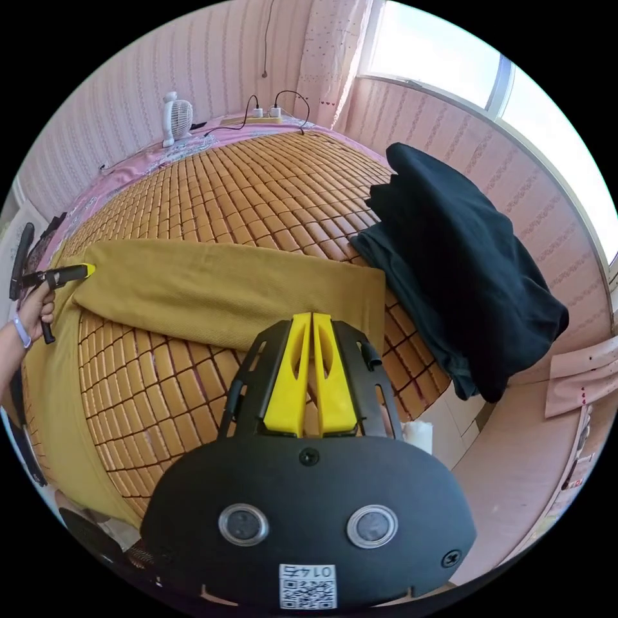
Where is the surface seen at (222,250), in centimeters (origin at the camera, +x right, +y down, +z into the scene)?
(-10.2, -7.5, 18.8)

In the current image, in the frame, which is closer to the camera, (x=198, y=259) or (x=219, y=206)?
(x=198, y=259)

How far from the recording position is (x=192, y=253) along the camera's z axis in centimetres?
18.6

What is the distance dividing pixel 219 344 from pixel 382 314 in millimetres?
164

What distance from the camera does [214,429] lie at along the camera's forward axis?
12.7 cm

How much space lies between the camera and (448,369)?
0.524 feet

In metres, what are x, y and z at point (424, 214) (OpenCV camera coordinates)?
(0.118, -0.104, 0.148)

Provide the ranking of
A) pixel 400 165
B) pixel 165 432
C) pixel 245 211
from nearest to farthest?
pixel 165 432
pixel 400 165
pixel 245 211

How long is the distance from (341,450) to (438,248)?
191 millimetres

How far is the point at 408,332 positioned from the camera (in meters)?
0.184

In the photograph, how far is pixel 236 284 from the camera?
174 millimetres

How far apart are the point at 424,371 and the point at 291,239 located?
0.223 metres

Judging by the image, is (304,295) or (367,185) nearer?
(304,295)

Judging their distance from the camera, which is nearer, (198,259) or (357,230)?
(198,259)

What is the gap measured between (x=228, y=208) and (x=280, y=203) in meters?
0.084

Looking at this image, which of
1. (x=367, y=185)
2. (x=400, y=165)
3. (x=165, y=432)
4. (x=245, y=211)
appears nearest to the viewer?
(x=165, y=432)

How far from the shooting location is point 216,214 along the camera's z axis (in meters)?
0.230

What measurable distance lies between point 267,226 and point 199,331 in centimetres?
15.9

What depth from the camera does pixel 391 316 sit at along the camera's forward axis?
192 millimetres

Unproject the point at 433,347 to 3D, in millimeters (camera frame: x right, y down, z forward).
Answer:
(135, 35, 170)

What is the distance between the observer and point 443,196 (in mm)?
126

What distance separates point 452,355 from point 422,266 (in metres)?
0.103

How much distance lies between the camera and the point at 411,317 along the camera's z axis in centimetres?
19.0
